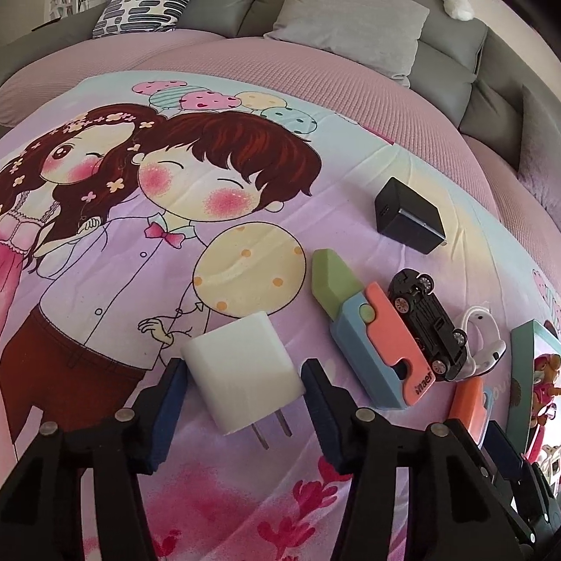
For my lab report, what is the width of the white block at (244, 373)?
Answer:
4.1 centimeters
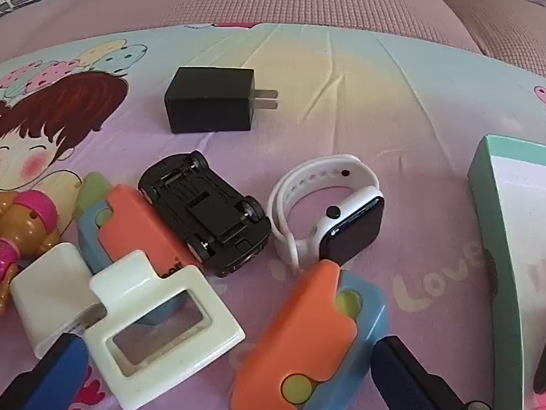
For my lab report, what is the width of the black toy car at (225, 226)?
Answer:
3.3 centimeters
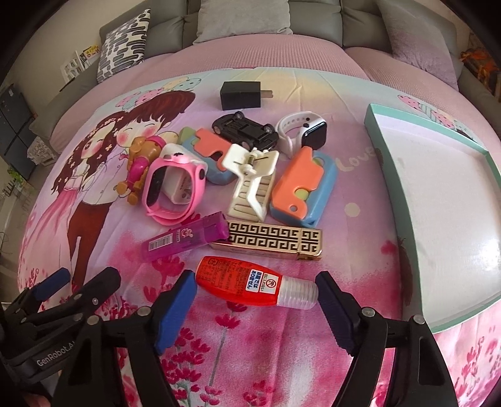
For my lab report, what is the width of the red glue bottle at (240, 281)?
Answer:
2.4 centimeters
